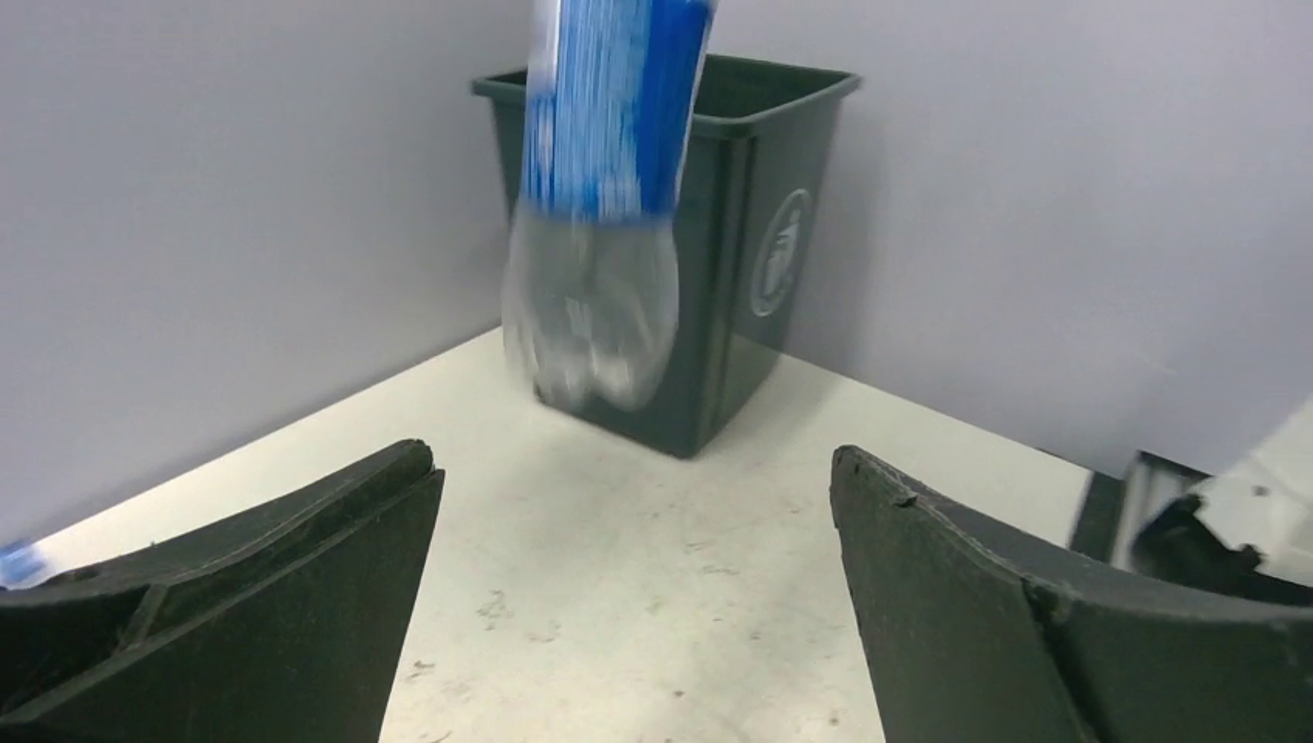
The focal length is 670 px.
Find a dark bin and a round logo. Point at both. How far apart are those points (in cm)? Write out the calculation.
Dark bin: pixel (785, 146), depth ~ 56.8 cm
Round logo: pixel (778, 256), depth ~ 66.1 cm
Offset across the image ~ 7.7 cm
Depth offset = 66.1 - 56.8 = 9.3 cm
Straight-line distance = sqrt(offset across the image**2 + depth offset**2) = sqrt(7.7**2 + 9.3**2) = 12.1 cm
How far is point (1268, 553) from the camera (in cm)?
38.4
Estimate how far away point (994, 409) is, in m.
0.804
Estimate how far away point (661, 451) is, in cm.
69.9
